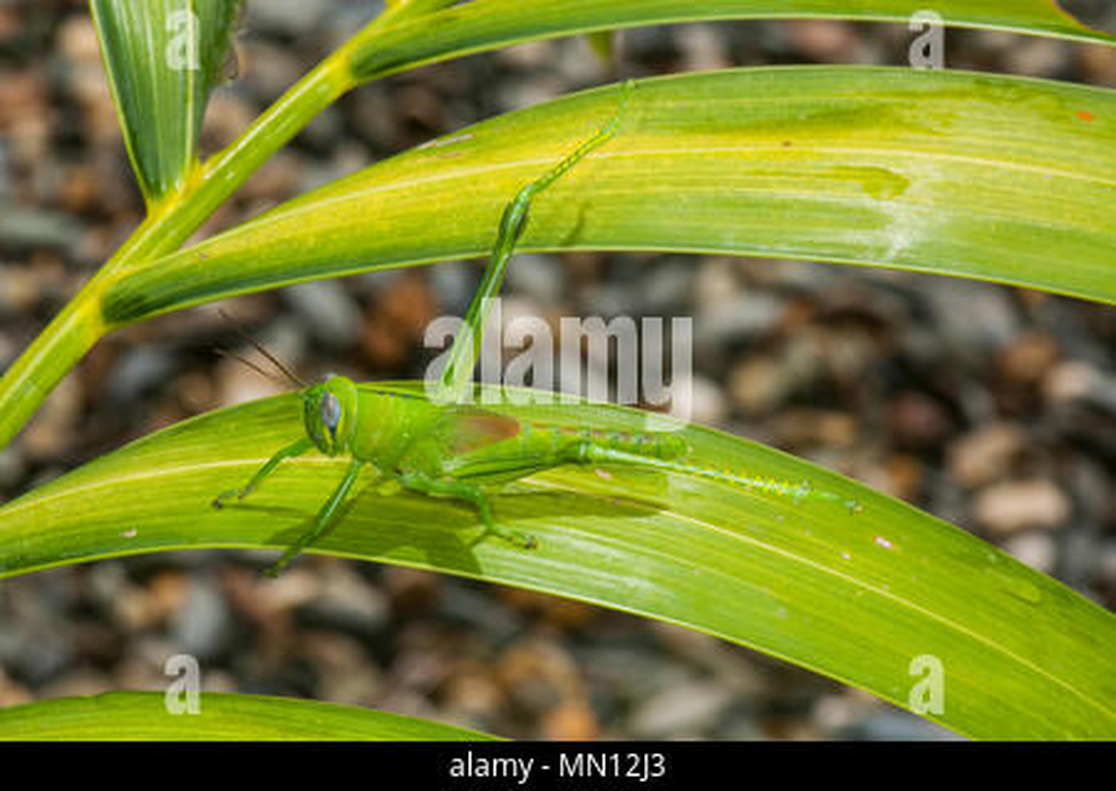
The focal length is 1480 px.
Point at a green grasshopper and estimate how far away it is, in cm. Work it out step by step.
Position in the image: (467, 430)
Endpoints: (214, 499), (829, 494)
Size in pixels = sqrt((829 - 214)^2 + (499 - 494)^2) = 615 px
True size: about 7.4 cm
Distance = focal length * true size / size in pixels = 1480 * 7.4 / 615 = 17.8 cm
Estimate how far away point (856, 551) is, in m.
0.153
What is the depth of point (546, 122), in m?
0.167
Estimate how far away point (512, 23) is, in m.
0.163
